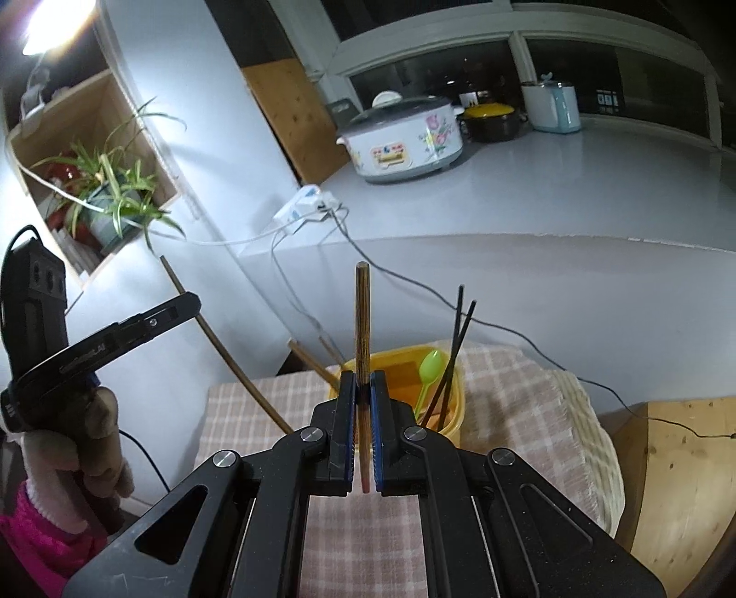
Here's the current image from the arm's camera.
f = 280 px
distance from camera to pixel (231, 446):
45.1 centimeters
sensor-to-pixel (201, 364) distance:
55.3 centimeters
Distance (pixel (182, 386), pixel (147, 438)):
15.2 centimeters
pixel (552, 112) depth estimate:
48.9 centimeters
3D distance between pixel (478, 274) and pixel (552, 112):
58.4 centimeters
